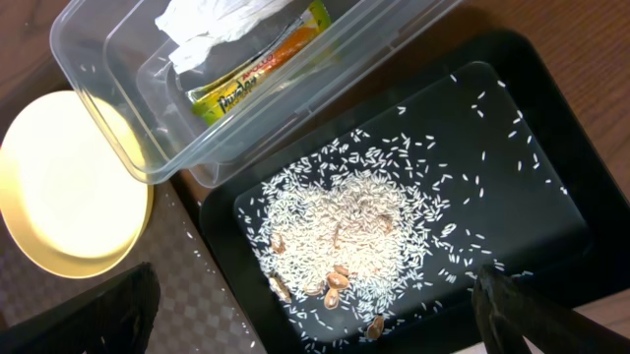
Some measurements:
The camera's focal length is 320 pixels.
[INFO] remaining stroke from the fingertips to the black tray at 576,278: 107mm
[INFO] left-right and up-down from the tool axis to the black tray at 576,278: Right by 190mm and down by 92mm
